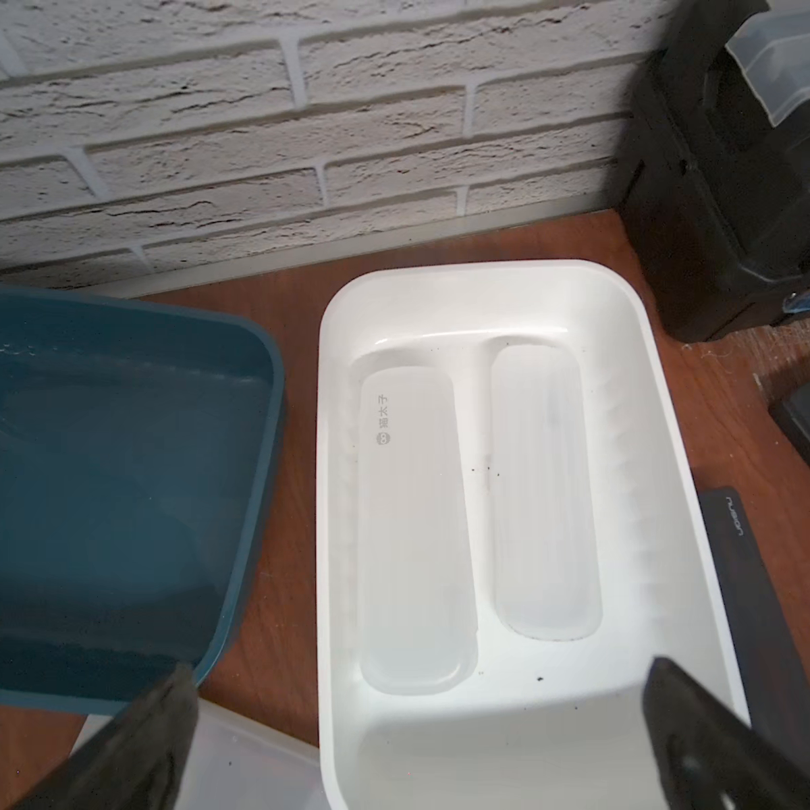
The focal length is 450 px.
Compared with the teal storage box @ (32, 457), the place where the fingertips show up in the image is lower.
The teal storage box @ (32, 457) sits 435mm from the gripper's fingertips.
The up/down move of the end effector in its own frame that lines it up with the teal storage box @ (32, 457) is 111mm down.
